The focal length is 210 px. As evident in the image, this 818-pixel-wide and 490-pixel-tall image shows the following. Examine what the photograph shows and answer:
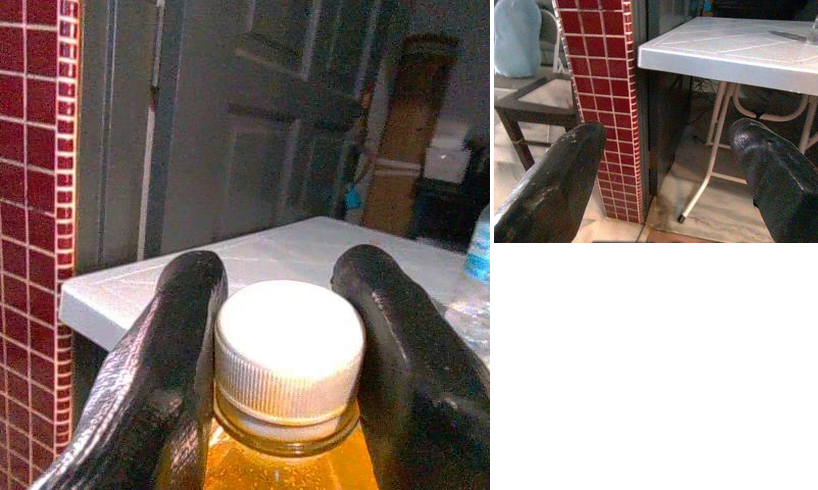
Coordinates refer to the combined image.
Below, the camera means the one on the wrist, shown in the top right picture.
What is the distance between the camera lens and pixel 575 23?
1.449 feet

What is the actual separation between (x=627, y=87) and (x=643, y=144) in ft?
0.791

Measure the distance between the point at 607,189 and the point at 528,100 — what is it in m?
0.528

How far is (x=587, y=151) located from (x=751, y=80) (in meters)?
0.376

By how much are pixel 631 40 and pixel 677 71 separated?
4.96 inches

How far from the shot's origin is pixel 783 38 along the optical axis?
0.583 m

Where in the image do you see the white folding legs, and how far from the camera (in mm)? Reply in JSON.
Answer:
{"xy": [712, 152], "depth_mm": 887}

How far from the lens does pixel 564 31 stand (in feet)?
1.497

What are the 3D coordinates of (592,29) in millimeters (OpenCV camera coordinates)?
(-139, -193, 443)

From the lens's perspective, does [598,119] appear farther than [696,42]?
Yes

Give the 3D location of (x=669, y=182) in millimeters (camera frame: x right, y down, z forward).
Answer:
(61, 314, 1036)

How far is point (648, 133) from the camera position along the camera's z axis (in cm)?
71.1

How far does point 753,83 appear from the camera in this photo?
38.5 cm

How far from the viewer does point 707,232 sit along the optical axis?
0.845m

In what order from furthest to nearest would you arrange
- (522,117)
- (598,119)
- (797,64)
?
(522,117), (598,119), (797,64)

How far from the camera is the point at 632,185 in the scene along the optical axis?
0.728 meters

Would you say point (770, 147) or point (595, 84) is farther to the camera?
point (595, 84)

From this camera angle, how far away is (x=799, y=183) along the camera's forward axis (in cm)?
6.0
